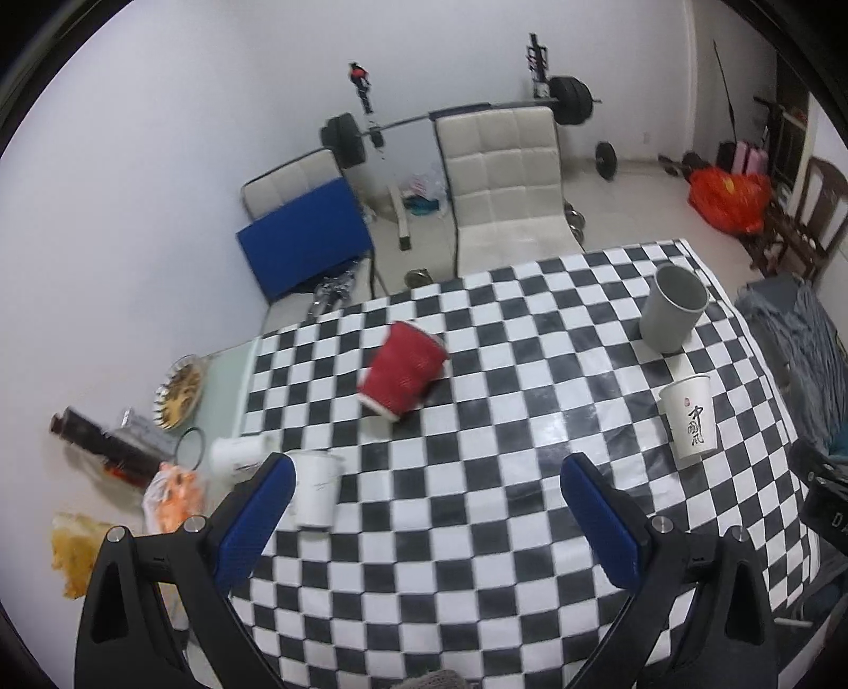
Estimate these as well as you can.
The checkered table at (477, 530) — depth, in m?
0.343 meters
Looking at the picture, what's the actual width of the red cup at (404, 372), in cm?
8.8 centimeters
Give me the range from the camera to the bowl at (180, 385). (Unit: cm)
58.8 centimeters
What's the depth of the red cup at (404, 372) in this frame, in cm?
41.5 centimeters
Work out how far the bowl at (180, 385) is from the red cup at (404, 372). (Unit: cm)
55.7 centimeters
